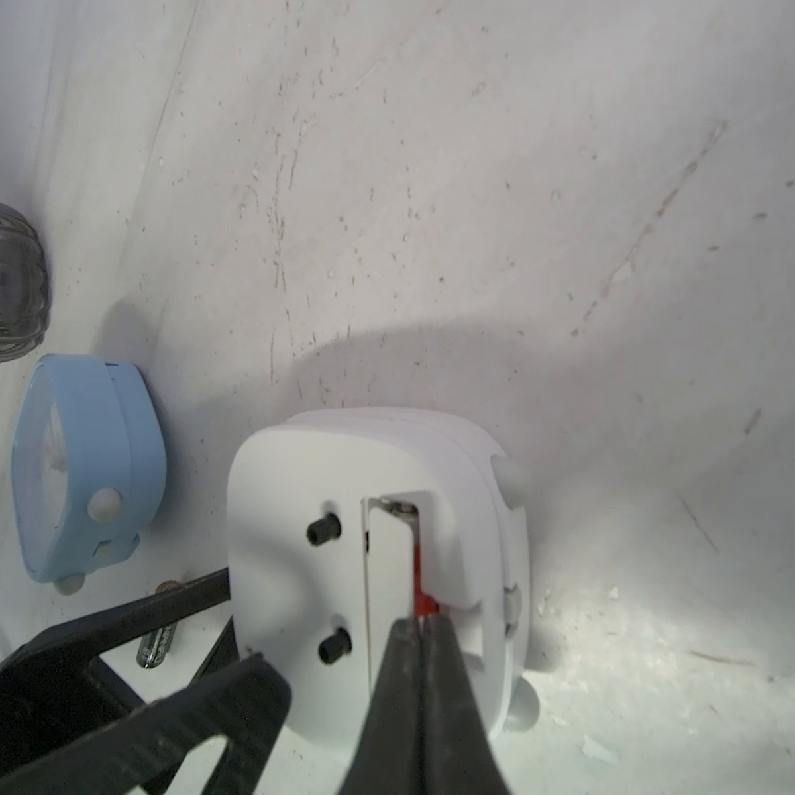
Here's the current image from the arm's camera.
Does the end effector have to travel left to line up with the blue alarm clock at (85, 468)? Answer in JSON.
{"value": true}
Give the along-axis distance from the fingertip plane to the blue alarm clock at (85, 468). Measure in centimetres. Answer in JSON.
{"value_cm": 9}
